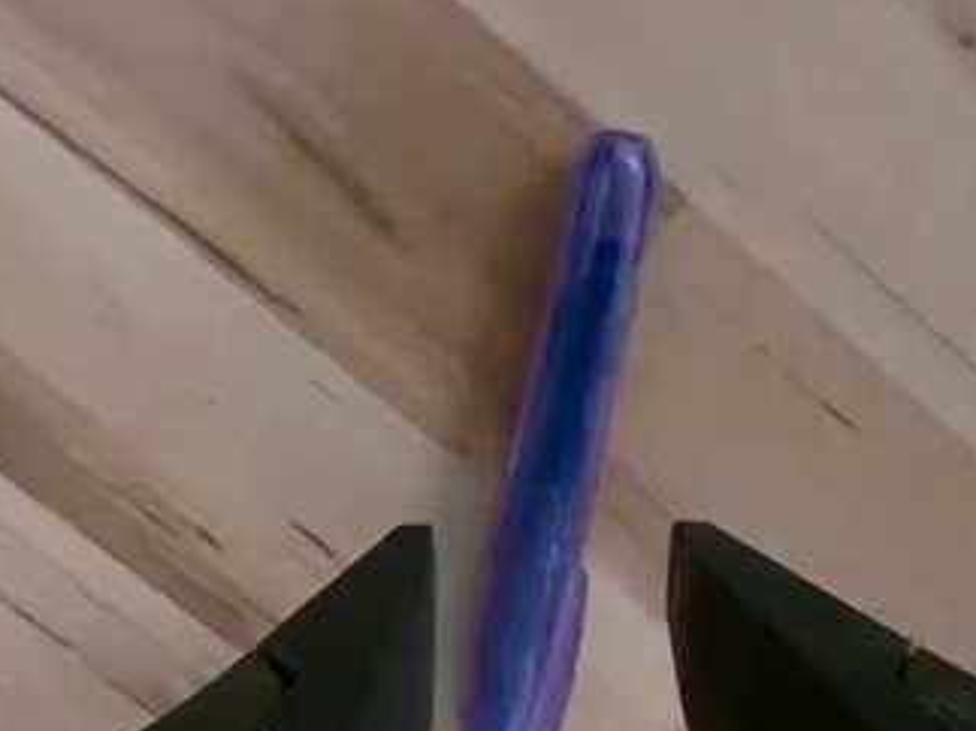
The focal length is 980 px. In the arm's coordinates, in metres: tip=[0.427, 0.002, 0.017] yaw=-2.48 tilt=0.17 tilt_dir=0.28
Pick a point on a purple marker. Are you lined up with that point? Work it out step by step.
Purple marker: pixel (563, 454)
Going straight down, the gripper lands at: (572, 502)
Offset right in the picture: about -0.001 m
Offset up in the picture: about 0.006 m
Picture right, in the arm's axes = (cos(yaw), sin(yaw)) = (cos(-2.48), sin(-2.48)) = (-0.789, -0.614)
Picture up, in the arm's axes = (-sin(yaw), cos(yaw)) = (0.614, -0.789)
Move = offset right * picture right + offset up * picture up = -0.001 * (-0.789, -0.614) + 0.006 * (0.614, -0.789) = (0.004, -0.004) m
Goal = tip + move = (0.427, 0.002) + (0.004, -0.004) = (0.431, -0.002) m
Distance to move = sqrt(0.004^2 + (-0.004)^2) = 0.006 m
Lined up (within 0.02 m)? 0.006 < 0.02, so yes
